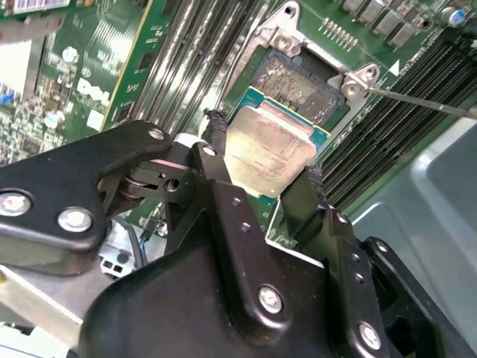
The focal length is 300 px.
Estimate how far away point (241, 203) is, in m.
0.087
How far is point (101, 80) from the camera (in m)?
0.175
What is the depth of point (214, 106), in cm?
17.8
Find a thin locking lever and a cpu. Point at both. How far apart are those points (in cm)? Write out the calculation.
Thin locking lever: at (421, 102), depth ≈ 12.7 cm
Cpu: at (271, 149), depth ≈ 14.2 cm
Difference in the image plane ≈ 6.6 cm
Depth difference = 14.2 - 12.7 = 1.5 cm
Distance = √(difference in the image plane² + depth difference²) = √(6.6² + 1.5²) = 6.8 cm
